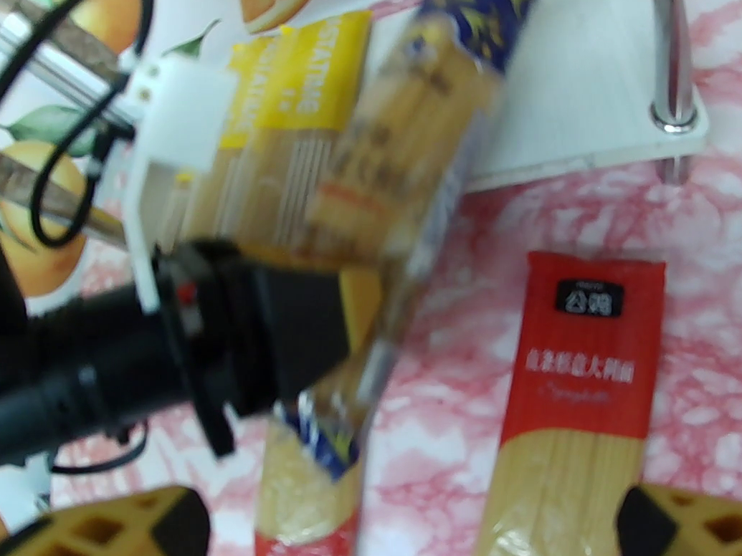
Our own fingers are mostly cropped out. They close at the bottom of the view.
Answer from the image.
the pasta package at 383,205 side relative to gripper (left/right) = left
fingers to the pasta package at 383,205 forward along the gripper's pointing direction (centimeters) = 15.6
